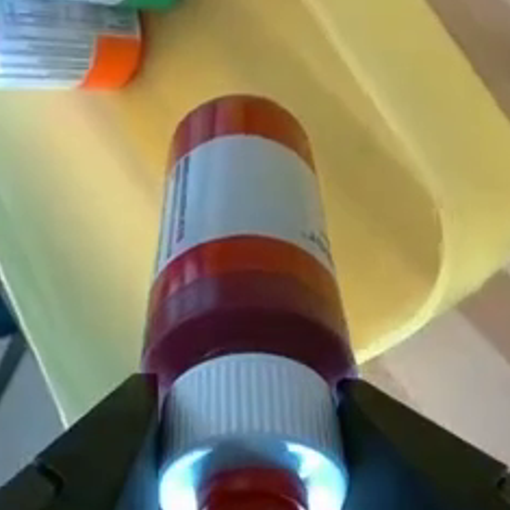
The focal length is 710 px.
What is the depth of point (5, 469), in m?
2.255
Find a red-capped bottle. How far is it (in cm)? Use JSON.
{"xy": [248, 350], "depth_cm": 10.5}
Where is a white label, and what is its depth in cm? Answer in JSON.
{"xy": [244, 185], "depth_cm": 13.2}
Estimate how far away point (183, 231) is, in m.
0.128
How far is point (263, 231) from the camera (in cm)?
12.2
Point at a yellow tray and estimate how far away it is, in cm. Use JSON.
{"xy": [268, 5], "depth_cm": 20.2}
